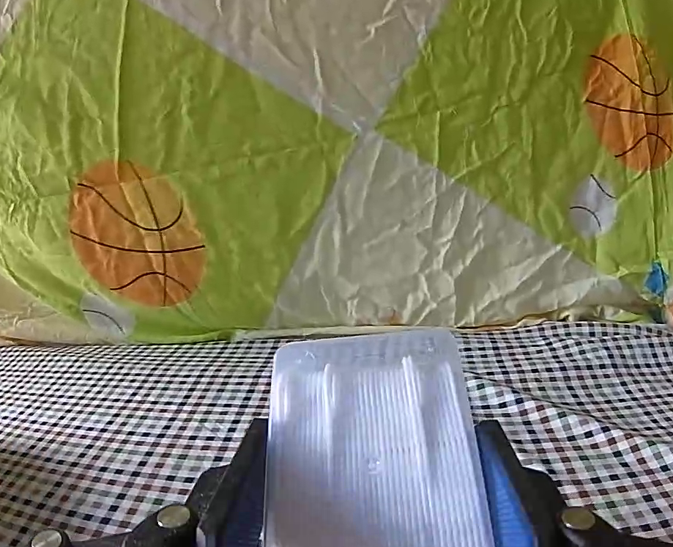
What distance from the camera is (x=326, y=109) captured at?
40.5 centimetres

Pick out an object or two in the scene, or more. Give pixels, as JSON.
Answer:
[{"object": "clear plastic box", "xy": [376, 483]}]

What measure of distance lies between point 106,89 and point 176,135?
96 millimetres

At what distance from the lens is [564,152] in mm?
414

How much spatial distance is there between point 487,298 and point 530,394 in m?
0.14

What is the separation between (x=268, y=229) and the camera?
43.2 centimetres

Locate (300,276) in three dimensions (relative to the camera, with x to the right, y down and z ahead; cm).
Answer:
(-3.6, 0.3, 44.8)

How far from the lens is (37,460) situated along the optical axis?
26.4cm

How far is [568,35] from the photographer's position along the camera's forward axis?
1.262 ft

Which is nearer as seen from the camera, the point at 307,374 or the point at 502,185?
the point at 307,374

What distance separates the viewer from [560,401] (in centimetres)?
31.6

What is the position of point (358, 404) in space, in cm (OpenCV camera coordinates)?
(0.6, 3.4, 11.4)

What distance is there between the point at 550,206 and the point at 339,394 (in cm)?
39.4

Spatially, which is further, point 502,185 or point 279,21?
point 502,185

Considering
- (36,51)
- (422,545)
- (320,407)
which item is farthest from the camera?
(36,51)

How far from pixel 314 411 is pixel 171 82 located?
389mm

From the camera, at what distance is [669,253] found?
0.41 meters

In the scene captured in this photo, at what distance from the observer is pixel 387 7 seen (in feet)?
1.25
